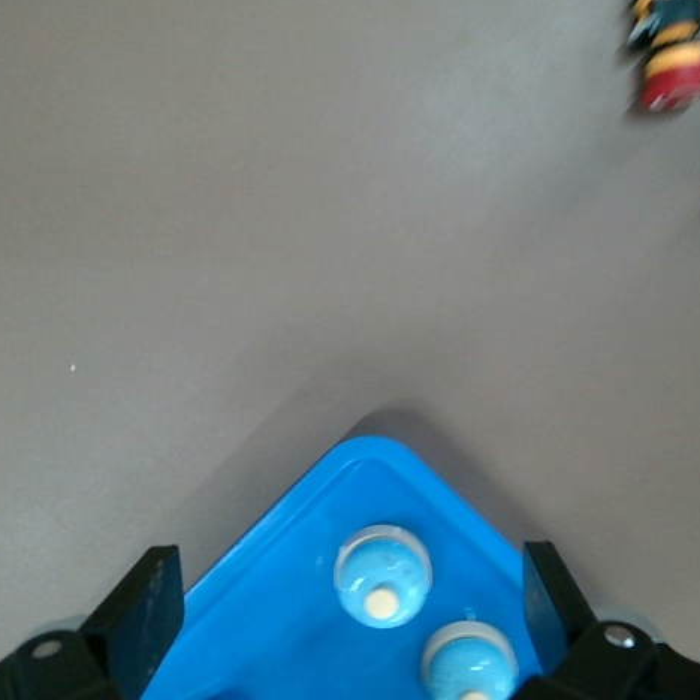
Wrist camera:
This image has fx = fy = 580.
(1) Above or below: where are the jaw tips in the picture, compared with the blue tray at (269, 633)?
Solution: Above.
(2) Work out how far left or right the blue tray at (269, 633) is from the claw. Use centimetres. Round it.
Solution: Left: 7cm.
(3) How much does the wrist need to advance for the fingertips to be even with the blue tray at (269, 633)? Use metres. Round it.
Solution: ~0.23m.
